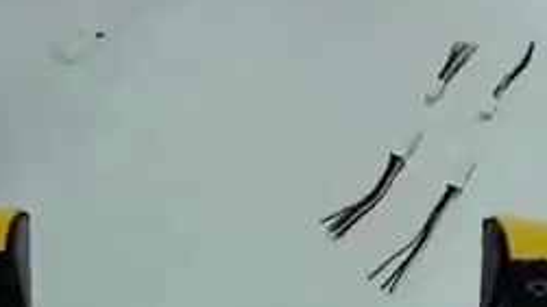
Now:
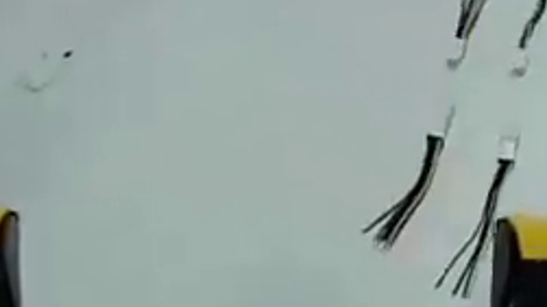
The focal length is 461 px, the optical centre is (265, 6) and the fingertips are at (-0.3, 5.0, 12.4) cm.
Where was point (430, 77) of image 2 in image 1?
[405, 107]
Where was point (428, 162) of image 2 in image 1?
[386, 176]
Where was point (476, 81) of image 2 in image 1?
[446, 118]
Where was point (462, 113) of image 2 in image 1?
[426, 141]
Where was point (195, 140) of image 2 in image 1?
[198, 126]
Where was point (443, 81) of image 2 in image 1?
[417, 113]
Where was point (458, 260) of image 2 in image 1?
[392, 262]
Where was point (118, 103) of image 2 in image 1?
[138, 85]
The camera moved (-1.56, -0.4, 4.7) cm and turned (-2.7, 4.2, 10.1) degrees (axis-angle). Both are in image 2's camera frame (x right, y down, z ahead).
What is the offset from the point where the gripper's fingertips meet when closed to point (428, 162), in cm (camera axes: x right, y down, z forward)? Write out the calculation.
Match in image 1: (386, 176)
Lens distortion: large, but it mostly cancels out here
With the camera's turn undone = (386, 176) rotated by (2.7, -4.2, -10.1) degrees = (374, 129)
Shift in x = 374 - 428 = -54 px
Pixels from centre = 374 - 265 = 109 px
Depth = (focal length * move right - pixels from centre * move ahead) / shift = (461 * (-1.56) - 109 * 4.7) / (-54) = (-719.16 - 512.3) / (-54) = -1231.46 / (-54) = 22.8 cm
Right of the camera: about 8.8 cm
Down from the camera: about 8.4 cm
Offset = (right, down, depth) - fingertips = (8.8, 8.4, 22.8) - (-0.3, 5.0, 12.4) = (9.1, 3.4, 10.4) cm
Between the fingers? no
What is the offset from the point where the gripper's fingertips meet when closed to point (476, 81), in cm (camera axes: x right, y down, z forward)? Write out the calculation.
Match in image 1: (446, 118)
Lens distortion: large, but it mostly cancels out here
With the camera's turn undone = (446, 118) rotated by (2.7, -4.2, -10.1) degrees = (421, 63)
Shift in x = 421 - 476 = -55 px
Pixels from centre = 421 - 265 = 156 px
Depth = (focal length * move right - pixels from centre * move ahead) / shift = (461 * (-1.56) - 156 * 4.7) / (-55) = (-719.16 - 733.2) / (-55) = -1452.36 / (-55) = 26.4 cm
Right of the camera: about 13.1 cm
Down from the camera: about 4.7 cm
Offset = (right, down, depth) - fingertips = (13.1, 4.7, 26.4) - (-0.3, 5.0, 12.4) = (13.4, -0.3, 14.0) cm
Between the fingers? no
